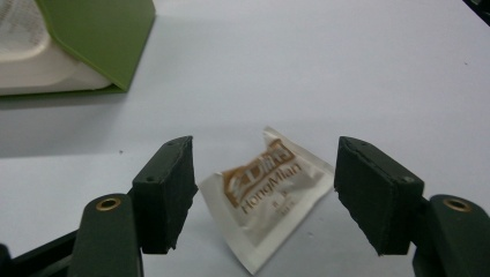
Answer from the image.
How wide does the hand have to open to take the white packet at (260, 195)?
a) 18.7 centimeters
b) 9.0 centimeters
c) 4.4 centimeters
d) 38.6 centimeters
c)

